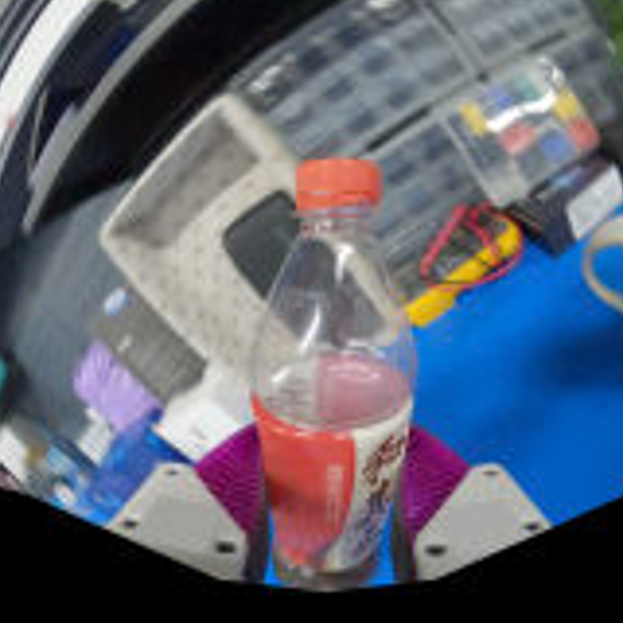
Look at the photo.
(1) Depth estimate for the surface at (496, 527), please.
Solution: 6.4 cm
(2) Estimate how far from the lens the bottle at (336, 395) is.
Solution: 9.1 cm
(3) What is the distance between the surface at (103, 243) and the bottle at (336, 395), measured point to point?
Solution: 42.2 cm
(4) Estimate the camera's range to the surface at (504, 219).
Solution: 35.1 cm
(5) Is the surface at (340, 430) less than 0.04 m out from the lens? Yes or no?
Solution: No
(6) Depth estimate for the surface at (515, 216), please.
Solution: 33.5 cm
